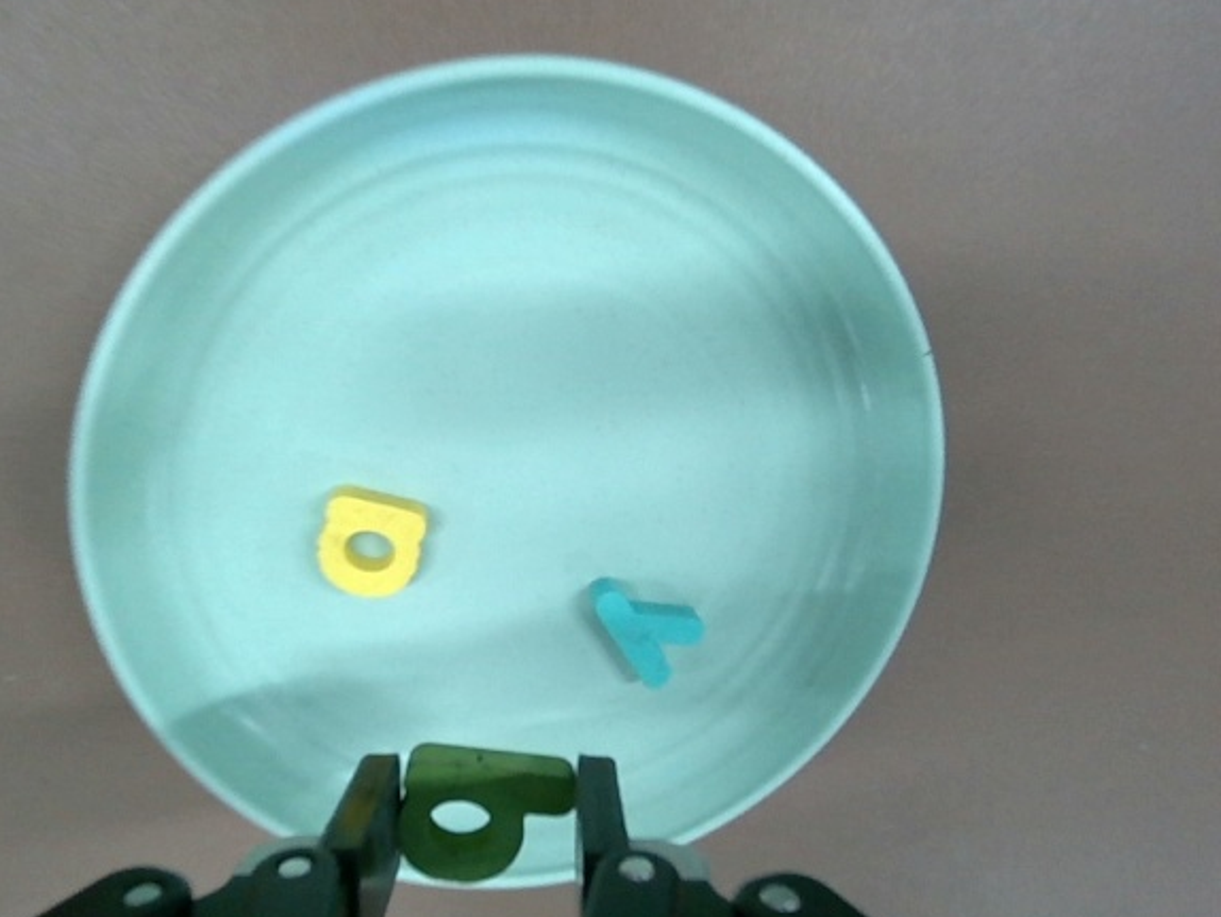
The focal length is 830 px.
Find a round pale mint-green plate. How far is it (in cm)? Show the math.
Pixel: (547, 301)
Edge pixels: (75, 437), (941, 455)
Apparent size = √((941 − 75)² + (455 − 437)²) = 866 px
Actual size ≈ 19.2 cm
Distance from the camera = focal length × actual size / apparent size = 830 × 19.2 / 866 = 18.4 cm
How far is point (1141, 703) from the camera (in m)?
0.265
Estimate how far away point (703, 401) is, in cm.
20.6
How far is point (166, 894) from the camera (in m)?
0.110
